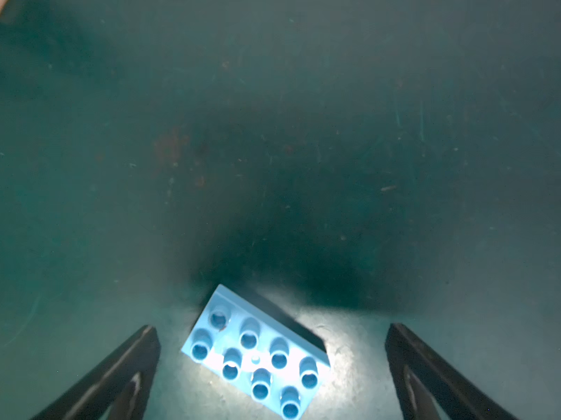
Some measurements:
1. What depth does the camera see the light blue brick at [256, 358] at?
10.5 cm
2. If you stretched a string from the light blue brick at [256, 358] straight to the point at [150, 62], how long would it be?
13.7 cm
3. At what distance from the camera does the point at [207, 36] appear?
10.8 cm
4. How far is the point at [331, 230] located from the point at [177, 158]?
8.1 cm
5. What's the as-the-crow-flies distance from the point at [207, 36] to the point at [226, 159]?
5.4 cm
